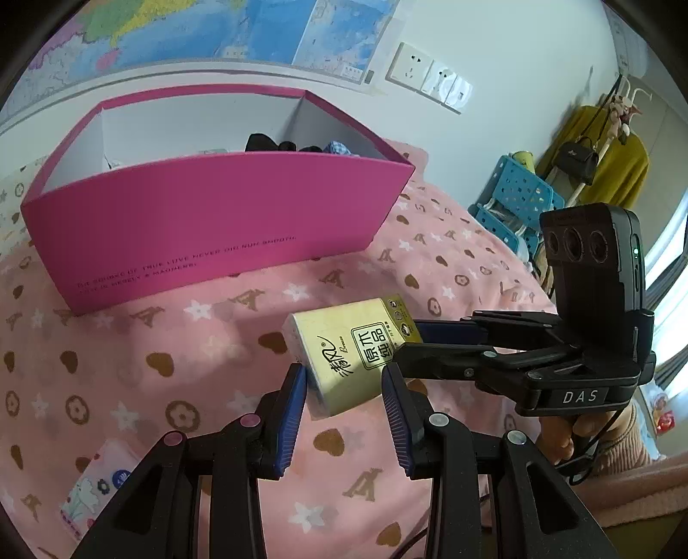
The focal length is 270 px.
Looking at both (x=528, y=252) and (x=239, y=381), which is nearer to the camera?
(x=239, y=381)

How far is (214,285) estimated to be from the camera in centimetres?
18.8

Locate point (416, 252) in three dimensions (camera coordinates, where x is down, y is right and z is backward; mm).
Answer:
(-59, 86, -307)

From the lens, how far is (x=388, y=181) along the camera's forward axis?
201 mm

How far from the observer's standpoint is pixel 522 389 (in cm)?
8.7

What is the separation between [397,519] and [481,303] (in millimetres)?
246

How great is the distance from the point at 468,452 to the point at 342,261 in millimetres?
214

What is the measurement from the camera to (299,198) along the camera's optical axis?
17.1 centimetres

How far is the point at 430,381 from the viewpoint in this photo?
0.196 metres

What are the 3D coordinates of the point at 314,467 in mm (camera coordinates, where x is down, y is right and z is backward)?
(96, -18, -132)

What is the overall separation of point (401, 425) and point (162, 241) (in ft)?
0.536

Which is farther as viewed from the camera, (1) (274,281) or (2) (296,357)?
(1) (274,281)

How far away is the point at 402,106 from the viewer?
408 mm

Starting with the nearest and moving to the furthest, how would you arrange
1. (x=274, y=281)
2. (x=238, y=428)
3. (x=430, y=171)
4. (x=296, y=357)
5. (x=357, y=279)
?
(x=238, y=428)
(x=296, y=357)
(x=274, y=281)
(x=357, y=279)
(x=430, y=171)

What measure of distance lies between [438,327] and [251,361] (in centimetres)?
12.3

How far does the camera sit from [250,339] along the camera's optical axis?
17.2 centimetres

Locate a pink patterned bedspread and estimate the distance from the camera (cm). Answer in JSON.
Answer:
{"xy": [180, 344], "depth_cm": 15.0}

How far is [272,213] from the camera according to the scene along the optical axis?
0.171 metres

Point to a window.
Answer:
[671, 275]

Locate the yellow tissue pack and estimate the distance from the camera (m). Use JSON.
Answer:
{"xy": [350, 350], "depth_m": 0.128}
